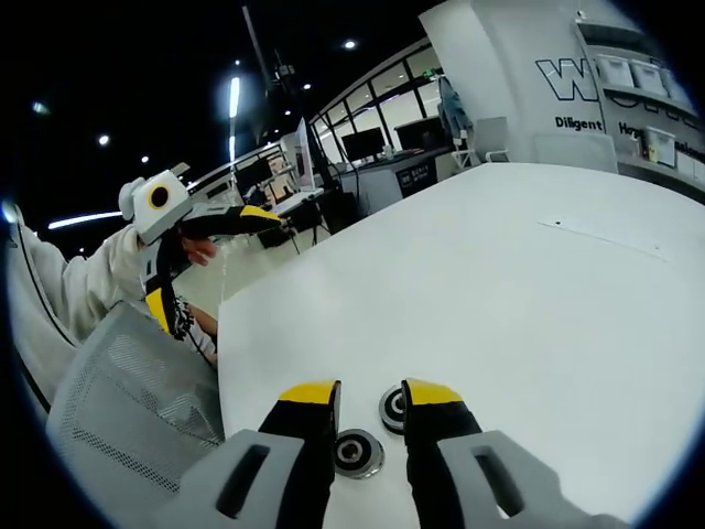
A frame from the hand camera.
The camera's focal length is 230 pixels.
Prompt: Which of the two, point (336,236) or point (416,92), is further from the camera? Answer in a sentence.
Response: Point (416,92) is the farther one.

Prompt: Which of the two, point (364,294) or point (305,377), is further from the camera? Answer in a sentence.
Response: Point (364,294) is the farther one.

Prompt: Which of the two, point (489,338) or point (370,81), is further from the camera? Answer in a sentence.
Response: Point (370,81) is the farther one.

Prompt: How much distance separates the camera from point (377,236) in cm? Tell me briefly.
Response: Close to 51.6 cm.

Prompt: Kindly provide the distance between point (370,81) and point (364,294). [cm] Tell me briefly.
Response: Approximately 430.3 cm.

